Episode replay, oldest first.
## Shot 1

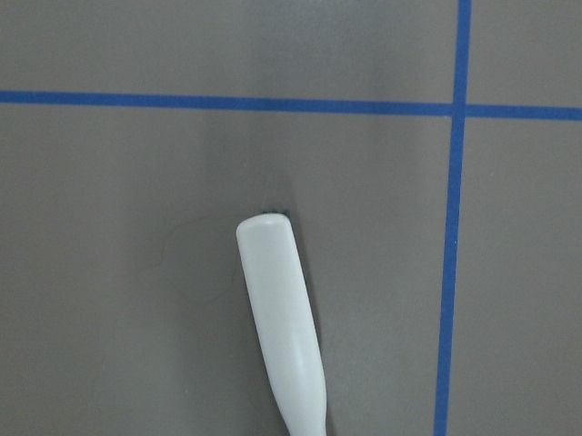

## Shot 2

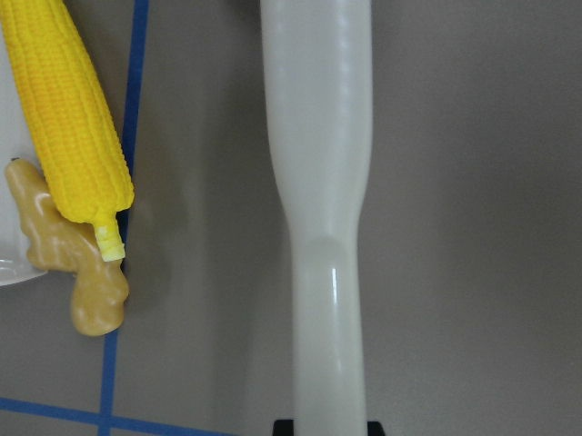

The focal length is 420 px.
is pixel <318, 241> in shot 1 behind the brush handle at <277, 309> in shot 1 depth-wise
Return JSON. {"estimate": true}
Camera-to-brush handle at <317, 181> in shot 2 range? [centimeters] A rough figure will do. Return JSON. {"estimate_cm": 13}
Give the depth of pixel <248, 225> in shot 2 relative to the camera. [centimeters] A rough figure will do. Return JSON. {"estimate_cm": 30}
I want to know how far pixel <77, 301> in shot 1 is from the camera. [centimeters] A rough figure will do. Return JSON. {"estimate_cm": 34}
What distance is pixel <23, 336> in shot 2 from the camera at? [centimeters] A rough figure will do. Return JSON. {"estimate_cm": 32}
